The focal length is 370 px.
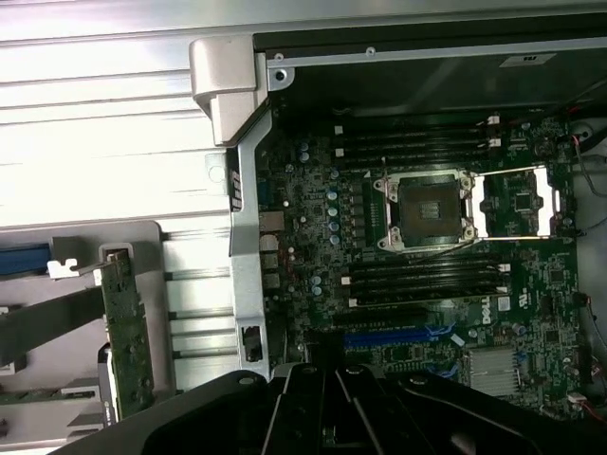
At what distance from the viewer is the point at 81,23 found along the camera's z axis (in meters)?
0.362

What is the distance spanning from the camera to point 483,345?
359 mm

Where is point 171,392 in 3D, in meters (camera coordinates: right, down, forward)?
(-0.131, 0.160, 0.370)

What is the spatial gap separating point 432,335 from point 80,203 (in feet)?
1.205

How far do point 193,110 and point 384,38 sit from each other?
0.743 ft

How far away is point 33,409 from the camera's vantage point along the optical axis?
368 mm

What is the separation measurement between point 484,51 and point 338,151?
14.8cm

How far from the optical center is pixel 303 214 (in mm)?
351

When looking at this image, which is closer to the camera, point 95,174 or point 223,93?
point 223,93

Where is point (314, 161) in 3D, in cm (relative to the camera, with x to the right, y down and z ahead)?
(1.1, -6.6, 35.0)

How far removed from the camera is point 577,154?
33.7 centimetres

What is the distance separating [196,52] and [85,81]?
23.2 centimetres

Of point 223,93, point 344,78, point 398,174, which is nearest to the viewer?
point 223,93

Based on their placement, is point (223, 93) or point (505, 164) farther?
point (505, 164)

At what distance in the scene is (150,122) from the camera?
367mm

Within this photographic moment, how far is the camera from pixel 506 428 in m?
0.079

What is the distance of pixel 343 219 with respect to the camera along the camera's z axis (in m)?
0.351

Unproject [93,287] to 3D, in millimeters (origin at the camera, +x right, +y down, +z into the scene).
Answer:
(-202, 54, 358)

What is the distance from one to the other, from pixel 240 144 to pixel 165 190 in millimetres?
184

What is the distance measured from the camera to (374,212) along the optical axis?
0.352m

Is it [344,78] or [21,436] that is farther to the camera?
[21,436]

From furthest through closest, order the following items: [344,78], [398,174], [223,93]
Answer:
[398,174], [344,78], [223,93]

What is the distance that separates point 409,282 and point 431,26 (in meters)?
0.223
